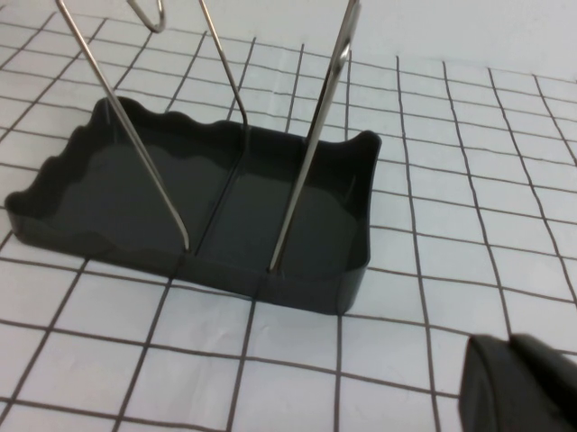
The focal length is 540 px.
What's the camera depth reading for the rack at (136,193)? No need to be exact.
about 0.38 m
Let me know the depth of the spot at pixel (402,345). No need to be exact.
about 0.32 m
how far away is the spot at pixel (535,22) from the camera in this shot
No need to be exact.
about 0.57 m
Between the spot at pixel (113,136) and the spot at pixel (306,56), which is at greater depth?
the spot at pixel (306,56)
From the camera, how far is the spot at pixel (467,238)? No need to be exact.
about 0.40 m
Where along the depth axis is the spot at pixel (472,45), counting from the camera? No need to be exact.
about 0.59 m
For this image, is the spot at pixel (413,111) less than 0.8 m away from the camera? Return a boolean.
true
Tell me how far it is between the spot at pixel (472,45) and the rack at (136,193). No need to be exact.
about 0.41 m
